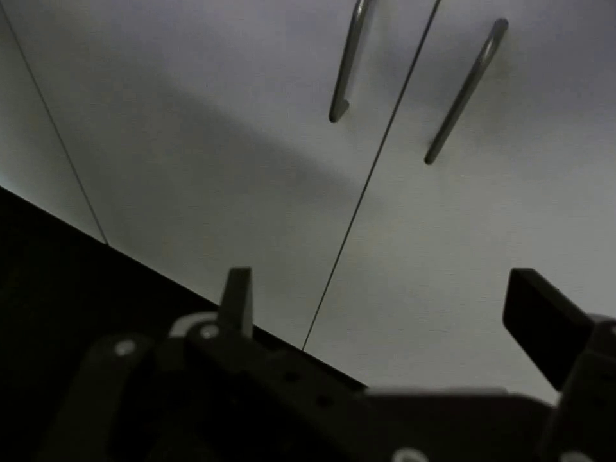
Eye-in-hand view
**Question:** The slim metal handle at <466, 95> vs the surface at <236, 265>: is the first one farther from the camera?
**Answer:** No

**Question:** What's the camera's distance to the surface at <384, 127>?
**Answer:** Approximately 15.0 inches

**Question:** Which is more close to camera, the surface at <442, 279> or the surface at <388, 381>?
**Answer:** The surface at <442, 279>

